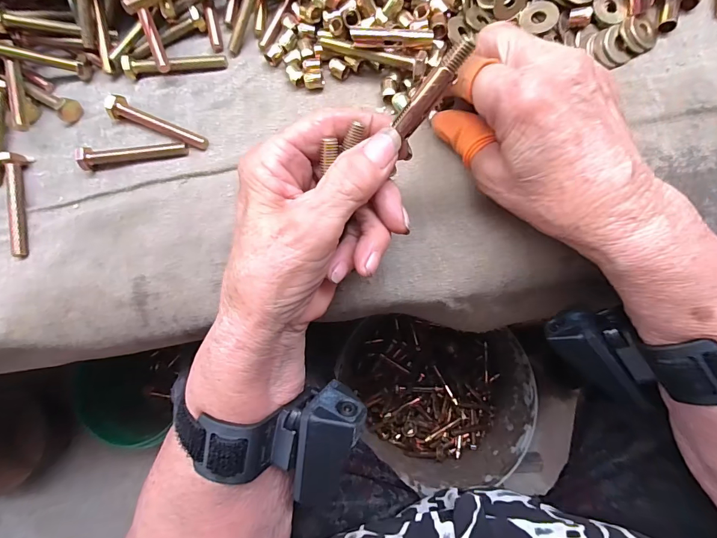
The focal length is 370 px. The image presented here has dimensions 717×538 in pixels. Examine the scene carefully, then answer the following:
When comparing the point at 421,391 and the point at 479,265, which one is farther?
the point at 421,391

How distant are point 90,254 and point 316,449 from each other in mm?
177

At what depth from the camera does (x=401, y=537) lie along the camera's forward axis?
24.2 centimetres

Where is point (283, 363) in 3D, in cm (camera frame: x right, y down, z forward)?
(-4.0, 4.9, 19.5)

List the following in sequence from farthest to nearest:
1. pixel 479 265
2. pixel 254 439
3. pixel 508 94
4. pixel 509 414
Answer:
pixel 509 414 → pixel 479 265 → pixel 254 439 → pixel 508 94

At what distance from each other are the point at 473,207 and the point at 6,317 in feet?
0.931

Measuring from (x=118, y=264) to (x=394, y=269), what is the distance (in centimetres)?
16.6

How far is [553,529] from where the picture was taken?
0.230m

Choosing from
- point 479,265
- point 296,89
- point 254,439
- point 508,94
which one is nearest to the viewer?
point 508,94

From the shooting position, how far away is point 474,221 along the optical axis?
0.693ft

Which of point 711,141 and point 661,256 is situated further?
point 711,141

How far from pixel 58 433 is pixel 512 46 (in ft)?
2.909

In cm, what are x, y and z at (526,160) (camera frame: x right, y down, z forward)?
(7.3, -4.7, 16.2)

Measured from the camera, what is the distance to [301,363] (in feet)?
0.691

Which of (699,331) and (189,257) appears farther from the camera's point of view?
(189,257)

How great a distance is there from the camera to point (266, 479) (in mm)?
218

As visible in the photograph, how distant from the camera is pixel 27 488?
675 mm

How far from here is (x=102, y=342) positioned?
23.0cm

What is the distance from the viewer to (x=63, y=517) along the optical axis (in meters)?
0.717

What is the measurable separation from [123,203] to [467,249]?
208 mm

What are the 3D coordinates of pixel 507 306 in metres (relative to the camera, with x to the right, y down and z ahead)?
(0.099, 0.025, 0.247)

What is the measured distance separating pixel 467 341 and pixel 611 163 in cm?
42.6

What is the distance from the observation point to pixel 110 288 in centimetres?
22.2
